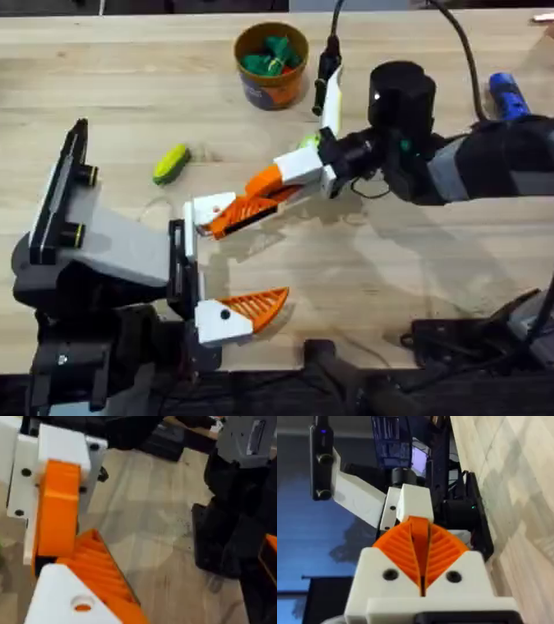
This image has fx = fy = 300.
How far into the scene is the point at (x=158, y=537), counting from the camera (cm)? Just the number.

48.6

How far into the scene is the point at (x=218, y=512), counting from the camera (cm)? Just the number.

47.5

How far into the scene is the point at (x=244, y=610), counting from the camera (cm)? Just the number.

39.9

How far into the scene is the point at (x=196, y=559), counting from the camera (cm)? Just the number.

45.1

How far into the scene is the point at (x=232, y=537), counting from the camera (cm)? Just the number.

48.7

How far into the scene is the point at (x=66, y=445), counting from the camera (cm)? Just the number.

18.3

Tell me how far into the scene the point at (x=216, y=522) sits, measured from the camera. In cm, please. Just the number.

48.0

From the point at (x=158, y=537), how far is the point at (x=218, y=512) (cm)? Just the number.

10.0

